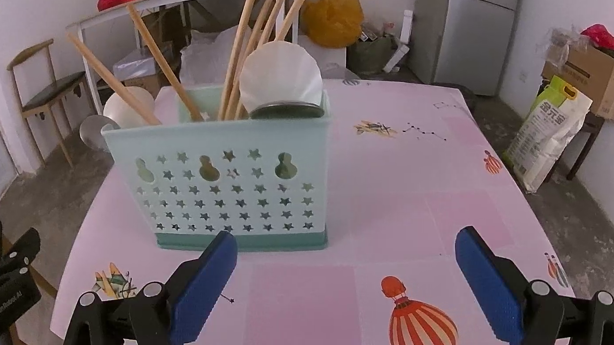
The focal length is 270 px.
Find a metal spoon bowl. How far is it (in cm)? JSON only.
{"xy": [285, 111], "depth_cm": 16.9}
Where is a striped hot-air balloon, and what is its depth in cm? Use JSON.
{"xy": [420, 322], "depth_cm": 20.0}
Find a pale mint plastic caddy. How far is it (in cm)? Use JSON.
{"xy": [214, 175], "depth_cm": 18.9}
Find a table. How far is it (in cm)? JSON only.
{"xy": [413, 219], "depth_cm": 30.2}
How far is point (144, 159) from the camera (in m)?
0.168
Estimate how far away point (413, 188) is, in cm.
34.3
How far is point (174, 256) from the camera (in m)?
0.228
